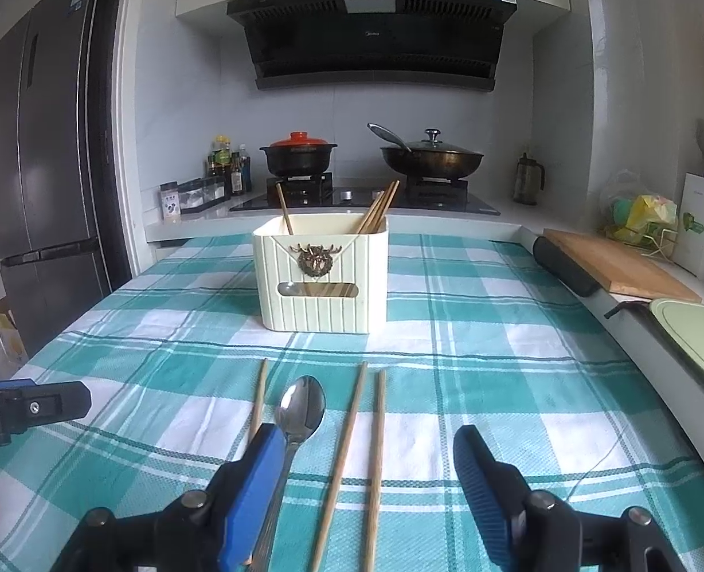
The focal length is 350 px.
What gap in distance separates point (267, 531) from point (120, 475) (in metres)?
0.145

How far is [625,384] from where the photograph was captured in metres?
0.308

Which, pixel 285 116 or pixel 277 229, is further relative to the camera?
pixel 285 116

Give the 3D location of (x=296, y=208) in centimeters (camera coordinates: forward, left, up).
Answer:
(94.7, 15.3, 21.5)

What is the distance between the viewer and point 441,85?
1.183 meters

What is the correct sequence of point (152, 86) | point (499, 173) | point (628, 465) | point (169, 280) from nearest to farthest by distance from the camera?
point (628, 465), point (169, 280), point (152, 86), point (499, 173)

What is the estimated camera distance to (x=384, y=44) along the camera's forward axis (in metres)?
1.028

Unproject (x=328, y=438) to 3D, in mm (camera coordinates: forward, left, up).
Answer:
(274, 21, -126)

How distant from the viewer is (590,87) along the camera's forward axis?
0.709 m

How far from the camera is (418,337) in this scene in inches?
16.58

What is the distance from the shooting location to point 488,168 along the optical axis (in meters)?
1.278

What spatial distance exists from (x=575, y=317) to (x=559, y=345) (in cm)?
11.3

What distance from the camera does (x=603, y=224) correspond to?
0.819 meters

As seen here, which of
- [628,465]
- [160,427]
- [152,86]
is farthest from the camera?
[152,86]

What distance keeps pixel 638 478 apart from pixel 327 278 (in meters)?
0.385

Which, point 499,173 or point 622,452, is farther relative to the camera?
point 499,173

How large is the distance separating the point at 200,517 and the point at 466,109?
1448 millimetres

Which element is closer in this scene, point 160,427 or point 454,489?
point 454,489

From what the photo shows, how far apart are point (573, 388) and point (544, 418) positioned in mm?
70

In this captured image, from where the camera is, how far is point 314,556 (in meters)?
0.170

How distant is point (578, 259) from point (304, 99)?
1.182 metres

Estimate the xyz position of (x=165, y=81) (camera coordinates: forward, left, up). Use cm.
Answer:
(88.9, 60.1, 69.0)

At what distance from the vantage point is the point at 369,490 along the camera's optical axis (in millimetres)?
222
